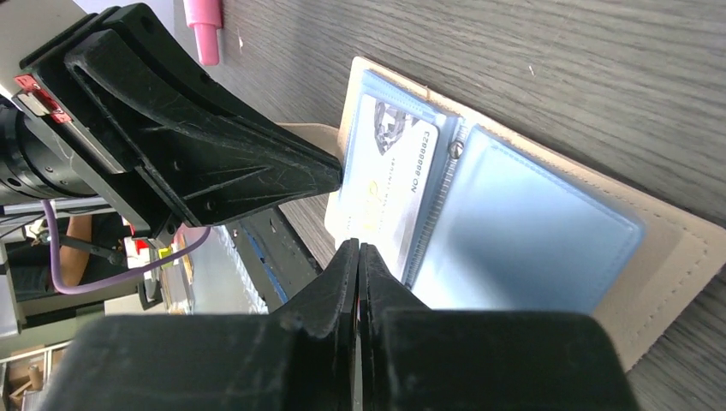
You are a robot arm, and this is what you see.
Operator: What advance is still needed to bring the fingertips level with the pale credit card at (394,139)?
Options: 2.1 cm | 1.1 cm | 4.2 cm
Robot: 4.2 cm
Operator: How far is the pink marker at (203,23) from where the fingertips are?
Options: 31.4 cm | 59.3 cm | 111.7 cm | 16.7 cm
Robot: 31.4 cm
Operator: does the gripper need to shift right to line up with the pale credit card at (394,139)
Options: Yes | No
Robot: Yes
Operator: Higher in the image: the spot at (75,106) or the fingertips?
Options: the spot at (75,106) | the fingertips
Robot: the spot at (75,106)
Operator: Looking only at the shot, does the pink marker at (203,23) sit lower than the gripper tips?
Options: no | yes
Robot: no
